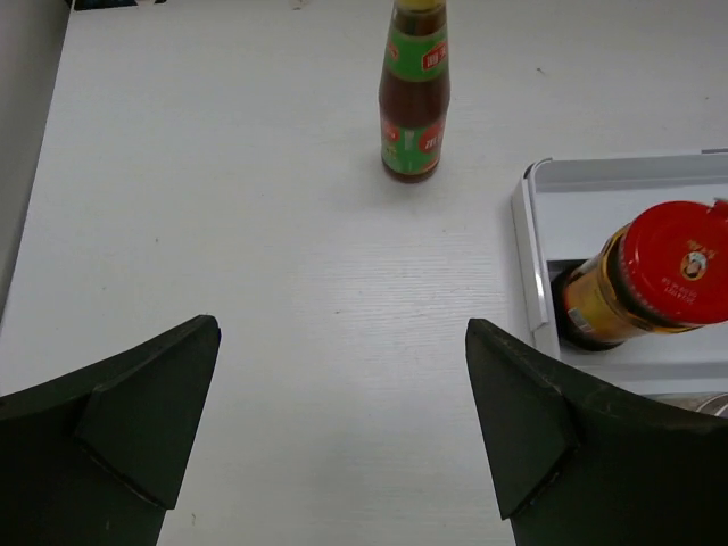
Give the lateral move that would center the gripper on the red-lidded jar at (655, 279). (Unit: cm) right 15.5 centimetres
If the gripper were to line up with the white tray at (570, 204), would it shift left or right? right
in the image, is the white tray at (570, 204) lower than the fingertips no
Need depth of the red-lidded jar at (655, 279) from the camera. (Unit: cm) 22.0 centimetres
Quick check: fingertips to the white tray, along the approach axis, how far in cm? 20.9 centimetres
